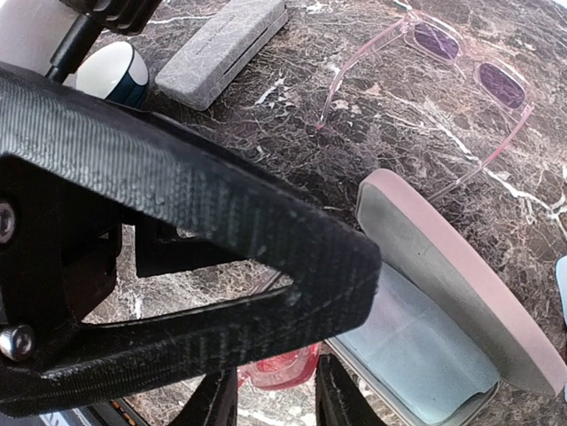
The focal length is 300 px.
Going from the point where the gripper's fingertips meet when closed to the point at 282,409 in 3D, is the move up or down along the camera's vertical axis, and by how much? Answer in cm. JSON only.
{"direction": "down", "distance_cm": 9.0}

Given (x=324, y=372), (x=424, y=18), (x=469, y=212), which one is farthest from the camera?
(x=424, y=18)

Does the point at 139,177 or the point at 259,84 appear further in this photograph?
the point at 259,84

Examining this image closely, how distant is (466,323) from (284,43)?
0.310 m

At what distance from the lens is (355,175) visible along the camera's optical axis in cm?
23.3

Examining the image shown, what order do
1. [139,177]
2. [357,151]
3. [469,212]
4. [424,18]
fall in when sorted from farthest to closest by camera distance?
[424,18], [357,151], [469,212], [139,177]

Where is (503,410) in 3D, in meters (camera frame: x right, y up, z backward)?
(0.170, -0.146, -0.148)

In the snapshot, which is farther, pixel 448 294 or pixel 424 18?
pixel 424 18

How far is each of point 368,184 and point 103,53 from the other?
331mm

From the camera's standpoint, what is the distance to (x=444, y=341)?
0.161m

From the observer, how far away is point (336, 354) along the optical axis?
197 millimetres

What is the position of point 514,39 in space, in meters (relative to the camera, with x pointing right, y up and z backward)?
(0.278, 0.202, -0.236)

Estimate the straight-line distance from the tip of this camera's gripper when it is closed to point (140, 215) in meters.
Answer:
0.076

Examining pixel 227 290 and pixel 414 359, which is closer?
pixel 414 359

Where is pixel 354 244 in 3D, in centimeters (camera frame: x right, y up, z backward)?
(1.3, -0.5, -4.9)

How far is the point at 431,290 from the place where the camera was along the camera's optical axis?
0.168 metres

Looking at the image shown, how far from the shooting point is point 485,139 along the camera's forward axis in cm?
21.4

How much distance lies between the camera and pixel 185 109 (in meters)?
0.297

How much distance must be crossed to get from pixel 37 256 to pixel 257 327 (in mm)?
41

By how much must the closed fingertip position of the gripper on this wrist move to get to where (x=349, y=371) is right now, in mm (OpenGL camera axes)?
(52, -58, -96)

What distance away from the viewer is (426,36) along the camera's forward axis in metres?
0.260

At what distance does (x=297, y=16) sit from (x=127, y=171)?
1.173 ft

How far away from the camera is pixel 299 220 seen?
0.045 m

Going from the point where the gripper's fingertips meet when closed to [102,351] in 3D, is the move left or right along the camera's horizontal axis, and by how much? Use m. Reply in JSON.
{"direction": "left", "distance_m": 0.031}

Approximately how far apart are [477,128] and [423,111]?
52 mm

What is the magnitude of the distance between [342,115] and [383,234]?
12.4cm

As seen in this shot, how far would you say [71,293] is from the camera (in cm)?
7.3
